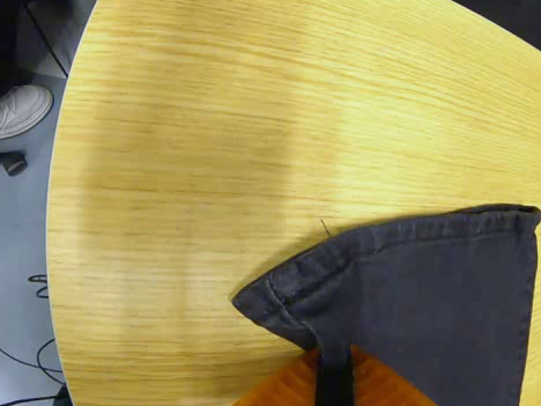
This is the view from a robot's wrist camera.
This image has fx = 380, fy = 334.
Which one is closer to the lens, the point at (488, 289) or the point at (142, 218), in this image?
Answer:
The point at (142, 218).
Tell me the distance from the viewpoint to the point at (259, 255).
Answer:
139 millimeters.
Tell me if the point at (191, 250) is nearer to the camera than 82 millimeters. Reply YES or NO.
Answer:
NO.
From the camera, how far is the point at (102, 379)?
Answer:
113 millimeters.
At what distance from the camera does the point at (310, 6) appear?
Answer:
155 millimeters.
Where along the depth axis is the point at (104, 274), counting from the camera?
Answer:
119 millimeters.
Could you tell me how far apart the point at (104, 274) and the point at (102, 379) really are?
Answer:
46 millimeters.
